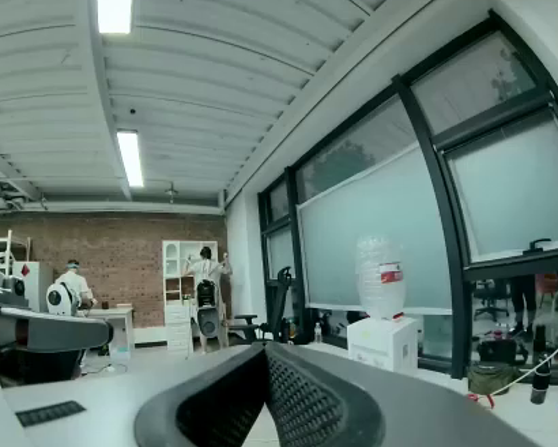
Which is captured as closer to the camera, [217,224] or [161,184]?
[161,184]

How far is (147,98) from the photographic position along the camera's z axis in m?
1.642

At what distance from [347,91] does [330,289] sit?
1.918m

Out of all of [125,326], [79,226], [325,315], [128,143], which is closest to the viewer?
[128,143]

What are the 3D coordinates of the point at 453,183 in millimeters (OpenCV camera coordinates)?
(1142, -283, 1125)

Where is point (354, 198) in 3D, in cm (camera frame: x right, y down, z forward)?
(71.7, -24.5, 190.4)

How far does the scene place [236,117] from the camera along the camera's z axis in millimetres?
2188

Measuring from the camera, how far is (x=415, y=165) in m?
1.383

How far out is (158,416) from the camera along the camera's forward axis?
0.120 ft

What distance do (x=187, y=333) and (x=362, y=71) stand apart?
3.851m

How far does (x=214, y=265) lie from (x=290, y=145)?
200.9 cm

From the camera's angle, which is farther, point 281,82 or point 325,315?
point 325,315

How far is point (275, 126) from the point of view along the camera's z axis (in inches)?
92.85

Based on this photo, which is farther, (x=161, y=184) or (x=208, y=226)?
(x=208, y=226)

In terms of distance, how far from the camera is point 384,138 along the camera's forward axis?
5.357 ft

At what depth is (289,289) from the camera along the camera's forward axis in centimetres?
282.2

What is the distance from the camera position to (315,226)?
2386 millimetres

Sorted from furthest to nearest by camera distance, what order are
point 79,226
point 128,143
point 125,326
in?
point 79,226, point 125,326, point 128,143

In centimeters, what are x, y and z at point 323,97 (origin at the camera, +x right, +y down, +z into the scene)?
(41.5, -116.6, 175.1)

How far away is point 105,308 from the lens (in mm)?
2629

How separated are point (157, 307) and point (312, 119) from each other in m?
3.718

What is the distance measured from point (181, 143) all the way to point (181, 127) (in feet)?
1.020

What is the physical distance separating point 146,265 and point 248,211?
2.098m
